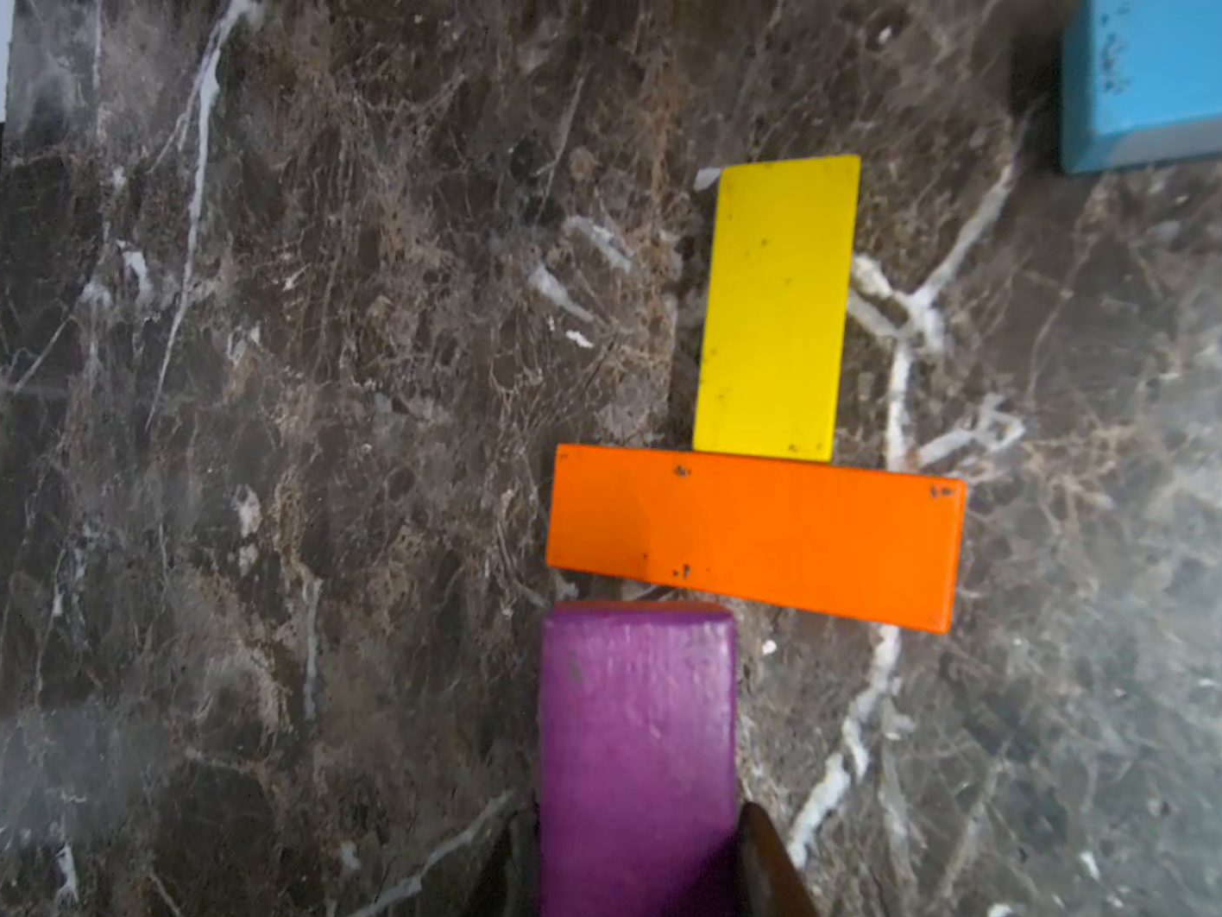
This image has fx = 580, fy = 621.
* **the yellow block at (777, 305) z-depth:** 5in
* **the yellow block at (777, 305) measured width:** 1in
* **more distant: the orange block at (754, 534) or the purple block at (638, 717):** The orange block
